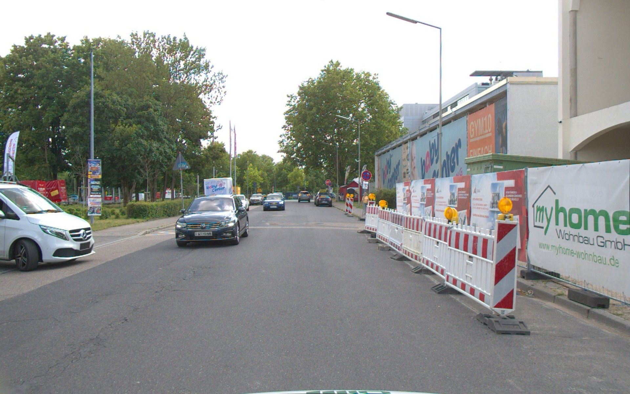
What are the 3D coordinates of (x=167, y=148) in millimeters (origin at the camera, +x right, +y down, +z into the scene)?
(-15295, -4328, 52954)

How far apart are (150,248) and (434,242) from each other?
31.1 ft

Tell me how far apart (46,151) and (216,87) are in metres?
30.7

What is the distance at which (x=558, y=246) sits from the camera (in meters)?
8.90

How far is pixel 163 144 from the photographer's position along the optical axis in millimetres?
51922

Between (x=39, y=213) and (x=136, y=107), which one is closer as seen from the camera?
(x=39, y=213)

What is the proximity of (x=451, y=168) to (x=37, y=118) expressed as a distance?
177 ft

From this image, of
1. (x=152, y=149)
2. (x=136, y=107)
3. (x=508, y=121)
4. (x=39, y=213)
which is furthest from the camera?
(x=136, y=107)

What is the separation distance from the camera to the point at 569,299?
815cm

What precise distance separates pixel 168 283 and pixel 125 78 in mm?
51632

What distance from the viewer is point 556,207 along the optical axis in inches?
349

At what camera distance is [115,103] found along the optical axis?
164ft

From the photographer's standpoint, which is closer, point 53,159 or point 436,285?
point 436,285

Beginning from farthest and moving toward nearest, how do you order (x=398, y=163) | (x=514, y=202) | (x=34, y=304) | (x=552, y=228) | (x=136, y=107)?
(x=398, y=163) → (x=136, y=107) → (x=514, y=202) → (x=552, y=228) → (x=34, y=304)

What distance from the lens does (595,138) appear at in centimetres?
2129

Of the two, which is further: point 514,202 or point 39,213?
point 39,213

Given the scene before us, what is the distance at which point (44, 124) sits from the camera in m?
64.6

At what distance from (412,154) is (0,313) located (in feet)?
159

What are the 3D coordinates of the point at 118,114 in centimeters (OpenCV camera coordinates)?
(-1938, -725, 5103)

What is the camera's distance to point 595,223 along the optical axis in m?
7.72

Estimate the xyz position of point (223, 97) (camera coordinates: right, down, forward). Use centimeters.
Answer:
(-1141, -1080, 6231)

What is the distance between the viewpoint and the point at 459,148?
3817 centimetres

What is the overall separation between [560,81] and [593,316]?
17866mm
